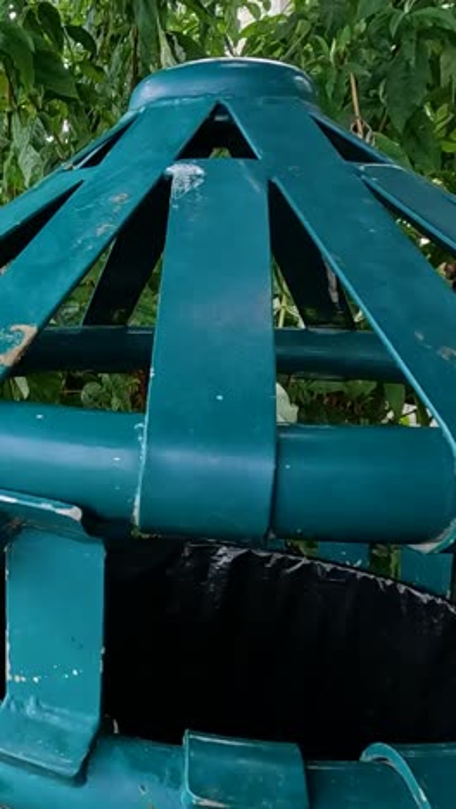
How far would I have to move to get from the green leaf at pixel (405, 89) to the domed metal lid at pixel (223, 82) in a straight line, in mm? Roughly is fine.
888 mm
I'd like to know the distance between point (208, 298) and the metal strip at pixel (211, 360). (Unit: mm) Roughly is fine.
49 mm
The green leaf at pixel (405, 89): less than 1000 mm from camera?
No
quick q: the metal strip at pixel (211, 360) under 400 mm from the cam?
No
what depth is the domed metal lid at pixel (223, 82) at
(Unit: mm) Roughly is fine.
1155 mm
